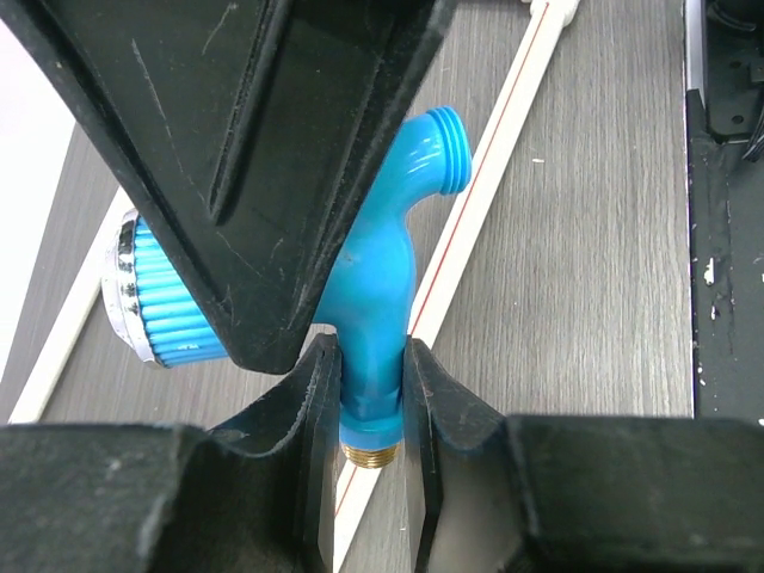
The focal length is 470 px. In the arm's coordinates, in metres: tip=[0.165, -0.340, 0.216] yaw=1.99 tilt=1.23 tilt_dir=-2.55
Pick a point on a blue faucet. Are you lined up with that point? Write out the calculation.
Blue faucet: at (367, 299)
Going straight down, the gripper lands at: (372, 346)
Offset right in the image ≈ 0.016 m
Offset up in the image ≈ 0.004 m
Image right, in the arm's axes = (cos(yaw), sin(yaw)) = (cos(1.99), sin(1.99)) = (-0.407, 0.913)
Image up, in the arm's axes = (-sin(yaw), cos(yaw)) = (-0.913, -0.407)
Move = offset right × image right + offset up × image up = 0.016 × (-0.407, 0.913) + 0.004 × (-0.913, -0.407) = (-0.010, 0.013) m
Target = tip + move = (0.165, -0.340) + (-0.010, 0.013) = (0.155, -0.327) m
Distance to move = √((-0.010)² + 0.013²) = 0.016 m
Lined up (within 0.02 m)? 0.016 < 0.02, so yes
